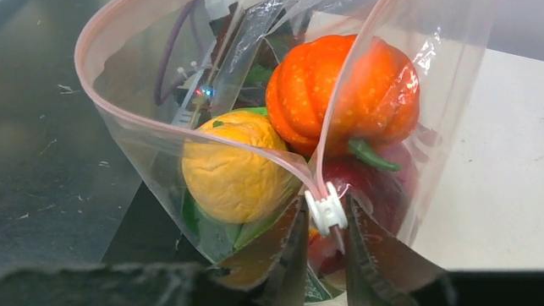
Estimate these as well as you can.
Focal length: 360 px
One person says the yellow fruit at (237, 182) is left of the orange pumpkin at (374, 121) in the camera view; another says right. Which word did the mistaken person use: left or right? right
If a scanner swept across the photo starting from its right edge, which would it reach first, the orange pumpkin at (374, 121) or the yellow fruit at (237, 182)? the orange pumpkin
